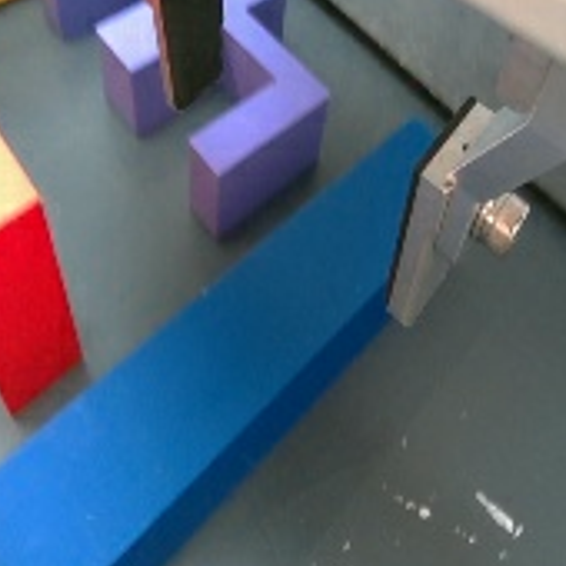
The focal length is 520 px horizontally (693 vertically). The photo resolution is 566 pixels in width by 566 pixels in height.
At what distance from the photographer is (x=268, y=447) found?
0.184 m

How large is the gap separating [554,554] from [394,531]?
0.188ft

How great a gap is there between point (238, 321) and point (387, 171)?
82 mm

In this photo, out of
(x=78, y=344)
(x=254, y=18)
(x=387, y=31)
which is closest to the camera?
(x=78, y=344)

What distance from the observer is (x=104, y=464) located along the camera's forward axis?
14.3 centimetres

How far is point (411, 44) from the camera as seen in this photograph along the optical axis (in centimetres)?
29.2

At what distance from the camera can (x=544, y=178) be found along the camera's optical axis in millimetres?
261

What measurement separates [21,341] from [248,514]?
0.287 ft

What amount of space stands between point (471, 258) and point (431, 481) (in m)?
0.088

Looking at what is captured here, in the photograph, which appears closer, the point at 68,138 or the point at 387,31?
the point at 68,138

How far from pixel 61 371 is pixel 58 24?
16.1 cm

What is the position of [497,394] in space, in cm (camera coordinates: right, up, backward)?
(8.7, -3.4, -21.2)

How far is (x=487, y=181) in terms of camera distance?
4.07 inches

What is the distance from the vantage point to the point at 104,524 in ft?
0.446

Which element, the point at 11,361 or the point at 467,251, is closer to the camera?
the point at 11,361

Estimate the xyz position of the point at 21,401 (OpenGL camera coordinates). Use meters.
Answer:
(-0.094, -0.032, -0.182)

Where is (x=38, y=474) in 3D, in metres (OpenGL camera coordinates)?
(-0.067, -0.039, -0.139)

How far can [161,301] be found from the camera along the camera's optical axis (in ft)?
0.698

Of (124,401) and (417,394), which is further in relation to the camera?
(417,394)

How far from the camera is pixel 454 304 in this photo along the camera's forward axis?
0.758 feet

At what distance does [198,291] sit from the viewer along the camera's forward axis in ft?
0.713

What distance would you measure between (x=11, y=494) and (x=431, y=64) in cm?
25.3

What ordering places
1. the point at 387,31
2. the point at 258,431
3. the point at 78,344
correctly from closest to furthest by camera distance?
the point at 258,431 < the point at 78,344 < the point at 387,31
